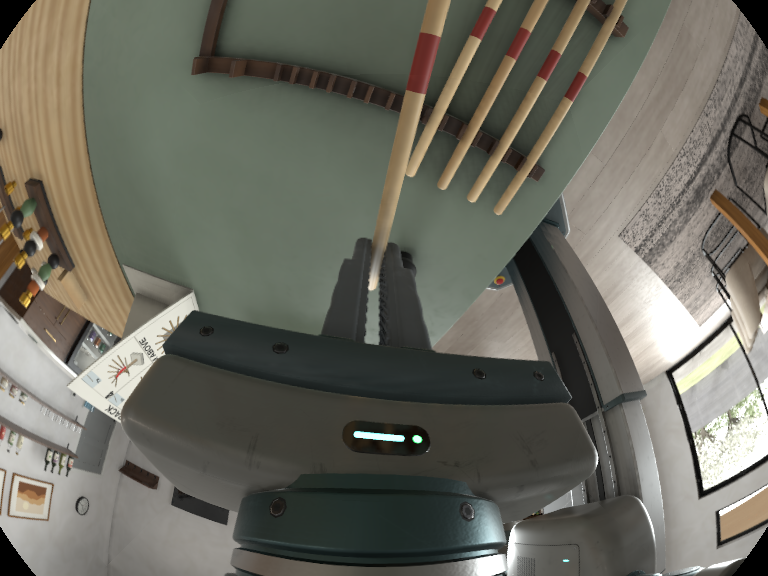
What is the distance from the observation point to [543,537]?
0.881ft

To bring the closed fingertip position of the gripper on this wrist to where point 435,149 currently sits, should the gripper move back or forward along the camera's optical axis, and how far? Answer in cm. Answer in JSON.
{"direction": "forward", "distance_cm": 3.4}

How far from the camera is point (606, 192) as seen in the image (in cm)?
96.0

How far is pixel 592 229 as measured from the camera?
3.681 feet

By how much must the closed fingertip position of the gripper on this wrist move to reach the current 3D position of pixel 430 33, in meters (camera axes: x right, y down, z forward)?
(0.028, -0.091, -0.122)

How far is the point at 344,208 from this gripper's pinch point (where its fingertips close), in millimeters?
115

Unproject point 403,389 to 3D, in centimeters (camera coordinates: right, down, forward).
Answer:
(0.5, 2.6, 6.7)

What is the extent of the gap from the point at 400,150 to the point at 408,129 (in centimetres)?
1.3

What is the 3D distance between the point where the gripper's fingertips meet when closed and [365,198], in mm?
107

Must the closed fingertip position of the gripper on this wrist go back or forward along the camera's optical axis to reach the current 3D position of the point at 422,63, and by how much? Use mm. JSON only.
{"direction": "back", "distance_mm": 110}

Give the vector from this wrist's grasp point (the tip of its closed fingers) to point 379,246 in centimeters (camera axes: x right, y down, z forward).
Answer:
(0.3, -0.2, -2.8)

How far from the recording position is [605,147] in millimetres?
807

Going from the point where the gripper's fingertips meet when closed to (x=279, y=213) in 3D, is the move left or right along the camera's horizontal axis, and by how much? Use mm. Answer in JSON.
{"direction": "left", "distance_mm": 118}

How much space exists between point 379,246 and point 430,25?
0.136 meters

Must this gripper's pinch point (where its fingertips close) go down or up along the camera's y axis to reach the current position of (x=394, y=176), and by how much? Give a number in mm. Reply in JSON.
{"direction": "up", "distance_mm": 36}

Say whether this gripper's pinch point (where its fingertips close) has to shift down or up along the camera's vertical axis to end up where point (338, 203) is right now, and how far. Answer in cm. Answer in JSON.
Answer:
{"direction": "up", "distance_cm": 6.9}

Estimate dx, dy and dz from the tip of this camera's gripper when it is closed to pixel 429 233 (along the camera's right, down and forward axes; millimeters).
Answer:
(60, -39, 108)

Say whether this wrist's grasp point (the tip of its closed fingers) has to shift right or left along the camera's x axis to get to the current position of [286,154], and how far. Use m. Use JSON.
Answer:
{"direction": "left", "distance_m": 0.095}

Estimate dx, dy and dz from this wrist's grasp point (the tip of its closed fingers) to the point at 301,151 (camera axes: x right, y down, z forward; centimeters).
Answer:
(-7.8, -11.4, 3.9)
